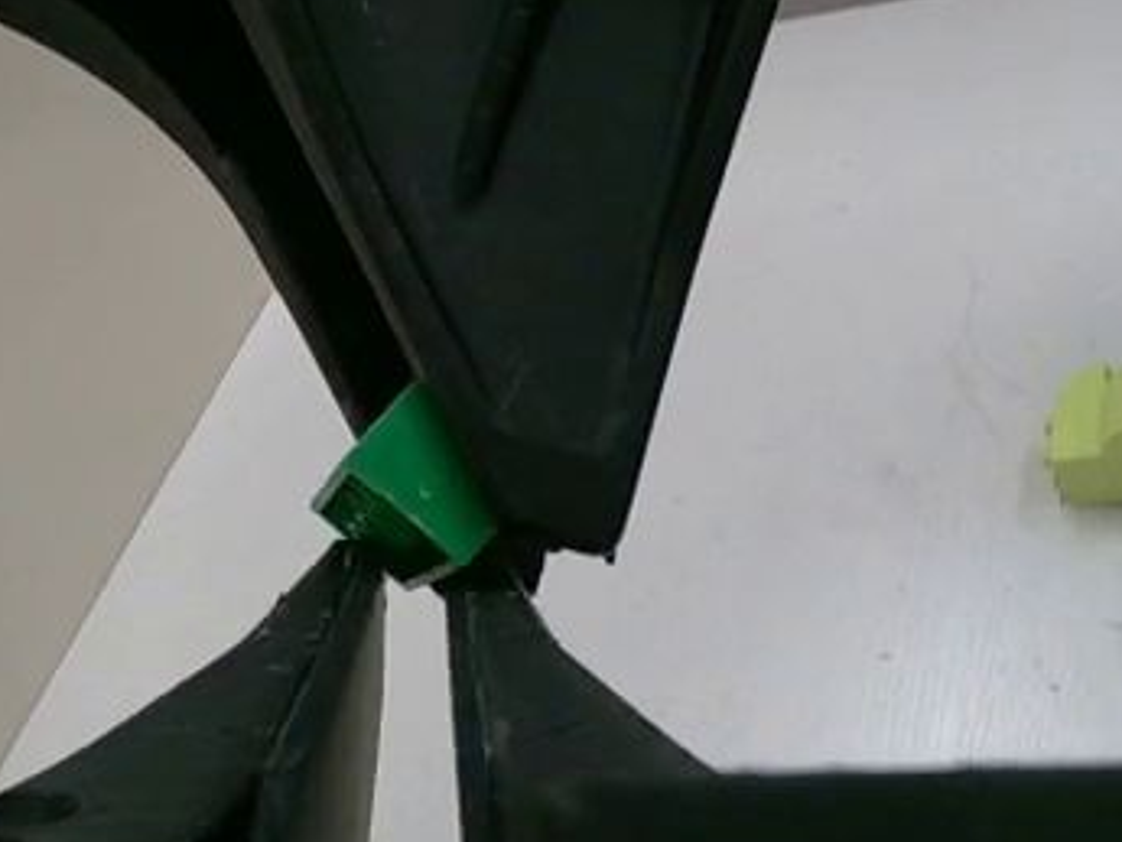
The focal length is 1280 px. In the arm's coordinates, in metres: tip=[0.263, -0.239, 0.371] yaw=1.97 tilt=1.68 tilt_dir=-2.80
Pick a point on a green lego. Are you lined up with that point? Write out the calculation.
Green lego: pixel (408, 492)
Where the gripper would land, going straight down: below the image
Error right in the image ≈ 0.012 m
Error up in the image ≈ -0.010 m, ignoring height (the point only appears above the landing spot because of the viewpoint)
Image right, in the arm's axes = (cos(yaw), sin(yaw)) = (cos(1.97), sin(1.97)) = (-0.389, 0.921)
Image up, in the arm's axes = (-sin(yaw), cos(yaw)) = (-0.921, -0.389)
Move = error right × image right + error up × image up = 0.012 × (-0.389, 0.921) + (-0.010) × (-0.921, -0.389) = (0.005, 0.015) m
New position = tip + move = (0.263, -0.239) + (0.005, 0.015) = (0.268, -0.224) m
Length of the move = √(0.005² + 0.015²) = 0.016 m
Lined up (within 0.02 m)? 0.016 < 0.02, so yes
